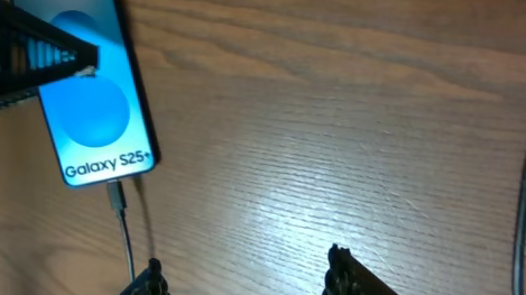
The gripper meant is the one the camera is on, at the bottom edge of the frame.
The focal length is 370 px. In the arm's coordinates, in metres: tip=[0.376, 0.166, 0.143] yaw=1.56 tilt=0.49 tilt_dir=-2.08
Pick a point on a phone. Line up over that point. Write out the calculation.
Phone: at (99, 103)
Going straight down, the gripper lands at: (339, 170)
Error right in the picture ≈ -0.173 m
Error up in the picture ≈ 0.038 m
Picture right, in the arm's axes = (cos(yaw), sin(yaw)) = (cos(1.56), sin(1.56)) = (0.011, 1.000)
Picture up, in the arm's axes = (-sin(yaw), cos(yaw)) = (-1.000, 0.011)
Move = error right × picture right + error up × picture up = -0.173 × (0.011, 1.000) + 0.038 × (-1.000, 0.011) = (-0.040, -0.173) m
Goal = tip + move = (0.376, 0.166) + (-0.040, -0.173) = (0.336, -0.007) m
Length of the move = √((-0.040)² + (-0.173)²) = 0.178 m
Lined up before the move (within 0.02 m)? 0.178 ≥ 0.02, so no
